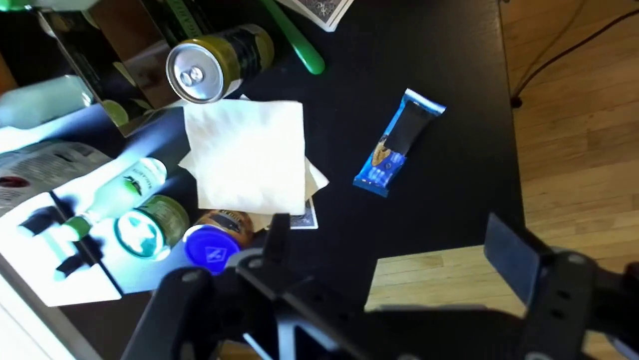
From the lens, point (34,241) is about 0.707 metres away.
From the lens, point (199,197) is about 0.569 metres away.
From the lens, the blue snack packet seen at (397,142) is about 0.462 metres away.
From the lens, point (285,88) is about 0.468 metres away.
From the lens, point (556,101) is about 1.155 metres away.
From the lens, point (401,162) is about 0.478 metres away.
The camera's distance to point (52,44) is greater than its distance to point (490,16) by 0.114 metres.
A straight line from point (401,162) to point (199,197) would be 0.311 metres long.
